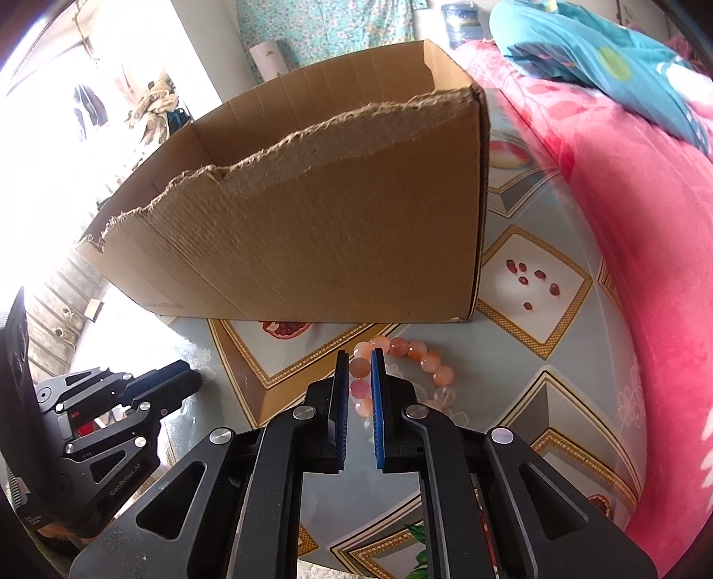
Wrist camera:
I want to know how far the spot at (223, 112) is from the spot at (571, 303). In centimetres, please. 39.7 centimetres
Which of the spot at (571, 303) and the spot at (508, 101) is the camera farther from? the spot at (508, 101)
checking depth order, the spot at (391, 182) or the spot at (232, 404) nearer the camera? the spot at (391, 182)
